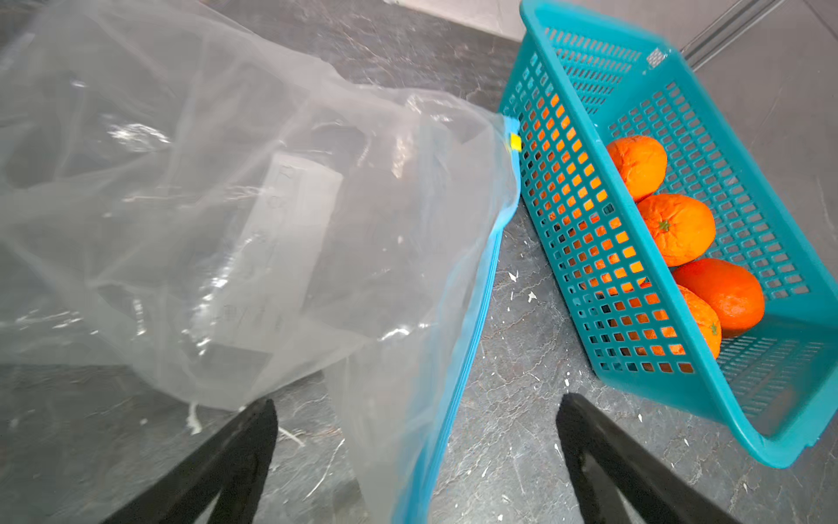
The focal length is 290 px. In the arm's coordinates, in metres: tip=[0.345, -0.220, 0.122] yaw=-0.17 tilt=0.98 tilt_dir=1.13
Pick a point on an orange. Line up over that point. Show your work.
Orange: at (722, 282)
Spot straight below the gripper: (357, 411)
Gap right in the picture: about 0.324 m
Gap up in the picture: about 0.097 m
Picture right, in the arm's axes = (cos(yaw), sin(yaw)) = (cos(-0.17), sin(-0.17)) = (0.986, -0.169)
Picture up, in the arm's axes = (-sin(yaw), cos(yaw)) = (0.169, 0.986)
Move = gap right * picture right + gap up * picture up = 0.324 * (0.986, -0.169) + 0.097 * (0.169, 0.986) = (0.336, 0.041) m
Target = tip + move = (0.345, -0.220) + (0.336, 0.041) = (0.681, -0.179) m
Distance to move = sqrt(0.336^2 + 0.041^2) = 0.338 m
Lined up to begin with (within 0.02 m)? 0.338 >= 0.02, so no
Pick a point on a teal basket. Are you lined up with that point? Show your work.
Teal basket: at (600, 82)
Spot straight below the gripper: (357, 411)
Gap right in the picture: about 0.255 m
Gap up in the picture: about 0.329 m
Picture right, in the arm's axes = (cos(yaw), sin(yaw)) = (cos(-0.17), sin(-0.17)) = (0.986, -0.169)
Picture up, in the arm's axes = (-sin(yaw), cos(yaw)) = (0.169, 0.986)
Move = gap right * picture right + gap up * picture up = 0.255 * (0.986, -0.169) + 0.329 * (0.169, 0.986) = (0.307, 0.281) m
Target = tip + move = (0.345, -0.220) + (0.307, 0.281) = (0.652, 0.061) m
Distance to move = sqrt(0.307^2 + 0.281^2) = 0.416 m
Lined up (within 0.02 m)? 0.416 >= 0.02, so no
